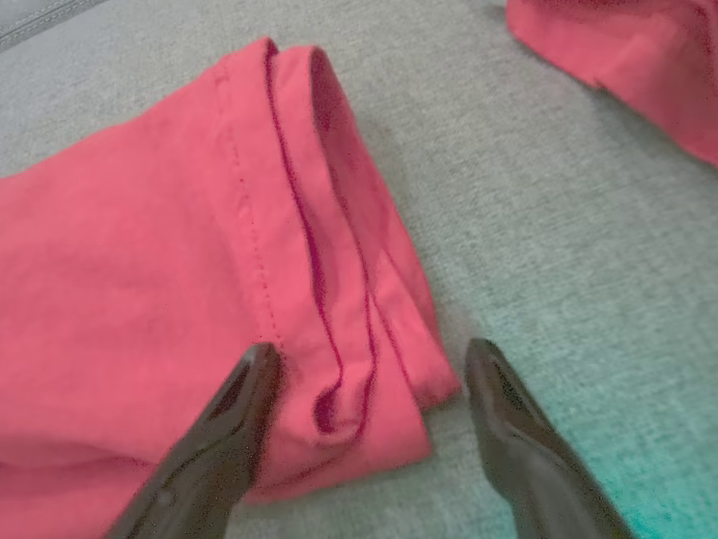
i need the depth for the spot at pixel (463, 262)
Roughly is fine.
4 in
hey which is further back, the spot at pixel (456, 369) or the spot at pixel (147, 131)
the spot at pixel (147, 131)
What's the range from the camera to the spot at pixel (148, 416)? Roughly is fine.
4 in
Estimate depth: the spot at pixel (715, 359). Roughly is fine.
3 in
Give an estimate of the distance between the spot at pixel (456, 369) and the spot at pixel (715, 359). Roughly is fine.
2 in
How far away from the viewer does the spot at pixel (120, 302) sit? Roughly is fine.
4 in
